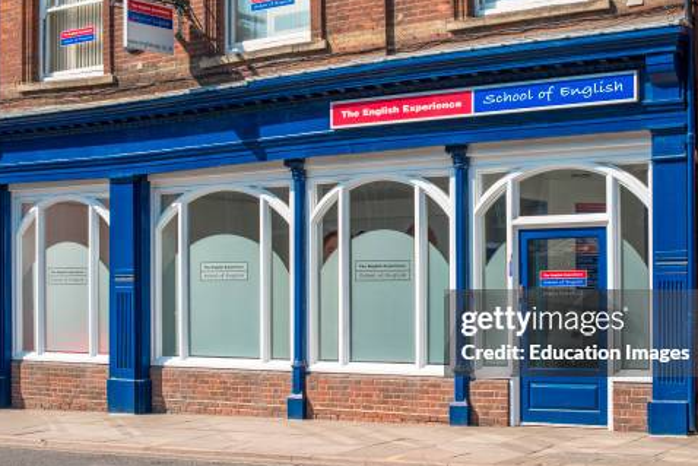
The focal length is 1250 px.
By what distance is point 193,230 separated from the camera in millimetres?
17433

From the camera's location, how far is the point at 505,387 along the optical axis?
14.5 meters

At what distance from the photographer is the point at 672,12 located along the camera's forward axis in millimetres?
13477

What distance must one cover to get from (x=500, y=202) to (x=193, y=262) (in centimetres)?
485

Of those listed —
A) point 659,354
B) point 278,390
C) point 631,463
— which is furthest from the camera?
point 278,390

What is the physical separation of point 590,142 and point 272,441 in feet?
16.0

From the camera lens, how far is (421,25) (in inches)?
600

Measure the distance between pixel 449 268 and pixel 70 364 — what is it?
6.45 m

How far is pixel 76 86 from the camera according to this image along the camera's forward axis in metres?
18.4

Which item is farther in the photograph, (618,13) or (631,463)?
(618,13)

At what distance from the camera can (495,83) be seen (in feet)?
47.3

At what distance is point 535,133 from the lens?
14.2m

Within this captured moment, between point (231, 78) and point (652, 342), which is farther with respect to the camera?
point (231, 78)

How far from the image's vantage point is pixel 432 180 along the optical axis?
50.0ft

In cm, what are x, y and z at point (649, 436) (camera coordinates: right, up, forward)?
(320, -216, 1331)

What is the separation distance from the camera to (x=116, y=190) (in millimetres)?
17837

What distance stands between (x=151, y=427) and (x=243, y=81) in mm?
4636

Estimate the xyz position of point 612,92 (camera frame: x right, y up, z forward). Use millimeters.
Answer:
(2870, 1527, 13601)

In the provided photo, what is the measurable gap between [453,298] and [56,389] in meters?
6.84

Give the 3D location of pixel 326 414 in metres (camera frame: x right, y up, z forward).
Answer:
(-0.29, -2.29, 15.85)

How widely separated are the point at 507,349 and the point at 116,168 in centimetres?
646

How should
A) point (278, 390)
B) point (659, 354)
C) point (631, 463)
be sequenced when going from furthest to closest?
point (278, 390), point (659, 354), point (631, 463)

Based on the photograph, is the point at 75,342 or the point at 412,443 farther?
the point at 75,342
